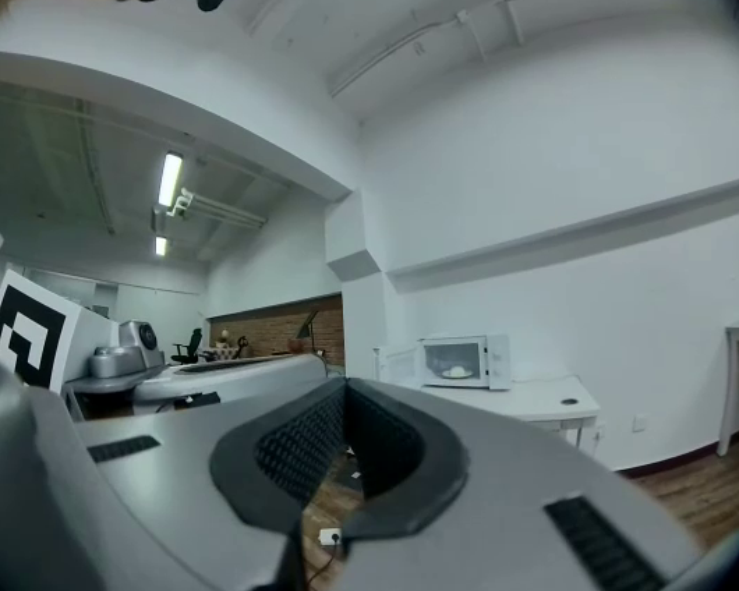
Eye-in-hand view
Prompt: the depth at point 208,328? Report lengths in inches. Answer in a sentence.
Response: Point 208,328 appears at a camera distance of 186.0 inches.

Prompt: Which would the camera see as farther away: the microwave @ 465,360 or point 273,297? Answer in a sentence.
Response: Given the microwave @ 465,360 and point 273,297, the farther one from the lens is point 273,297.

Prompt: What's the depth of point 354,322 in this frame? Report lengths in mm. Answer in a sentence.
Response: Seen from the camera, point 354,322 lies at a depth of 1588 millimeters.

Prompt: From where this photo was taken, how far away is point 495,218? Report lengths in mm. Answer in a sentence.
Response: Looking through the camera, point 495,218 is about 1053 millimeters away.

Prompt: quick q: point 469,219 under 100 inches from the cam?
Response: Yes

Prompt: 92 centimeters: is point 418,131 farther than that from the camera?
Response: Yes

